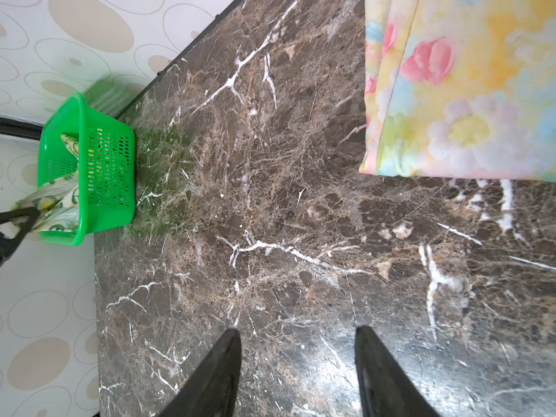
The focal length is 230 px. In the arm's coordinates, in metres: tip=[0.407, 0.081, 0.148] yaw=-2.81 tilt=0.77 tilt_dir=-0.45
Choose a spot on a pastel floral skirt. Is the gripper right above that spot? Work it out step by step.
Pastel floral skirt: pixel (488, 91)
Going straight down, the gripper lands at: (386, 276)
Error right in the image ≈ 0.071 m
Error up in the image ≈ 0.124 m
Image right, in the arm's axes = (cos(yaw), sin(yaw)) = (cos(-2.81), sin(-2.81)) = (-0.946, -0.326)
Image up, in the arm's axes = (-sin(yaw), cos(yaw)) = (0.326, -0.946)
Move = error right × image right + error up × image up = 0.071 × (-0.946, -0.326) + 0.124 × (0.326, -0.946) = (-0.027, -0.140) m
New position = tip + move = (0.407, 0.081) + (-0.027, -0.140) = (0.380, -0.059) m
Distance to move = √((-0.027)² + (-0.140)²) = 0.143 m
Lined up (within 0.02 m)? 0.143 ≥ 0.02, so no
